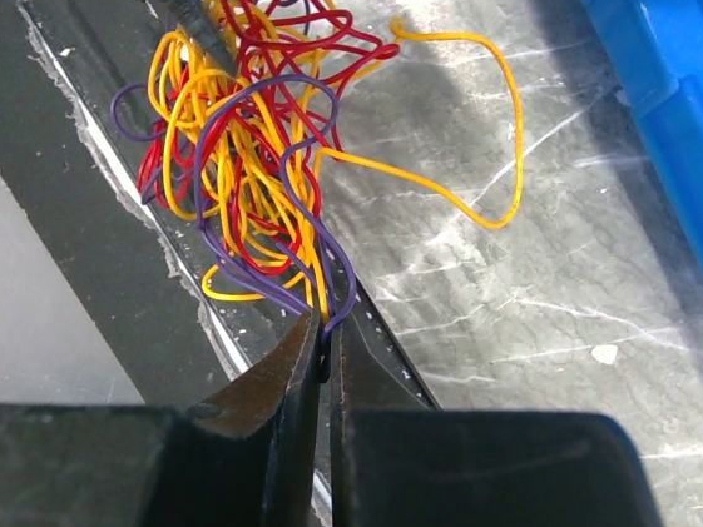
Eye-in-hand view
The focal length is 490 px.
please estimate depth for the spot at pixel (x=557, y=74)
I need it in millimetres.
Answer: 202 mm.
I want to know how far the spot at pixel (x=394, y=492) is from the camera. I need it in millimetres.
Answer: 30 mm.
camera distance: the spot at pixel (x=23, y=389) less than the spot at pixel (x=286, y=465)?
Answer: No.
What's the depth to the spot at pixel (x=569, y=391), in millimetres?
Answer: 212 mm.
Compute the depth of the spot at pixel (x=564, y=85) in camera coordinates. I need it in millimetres.
Answer: 202 mm.
Kindly provide the distance between the spot at pixel (x=23, y=389) and the spot at pixel (x=557, y=74). I need it in millimetres.
Answer: 291 mm.
Estimate the true distance between the spot at pixel (x=564, y=85) and the spot at pixel (x=569, y=391). I need it in millimetres.
Answer: 129 mm.
Estimate how far from the lens the spot at pixel (x=577, y=398) is. I need it in millimetres.
Answer: 212 mm.
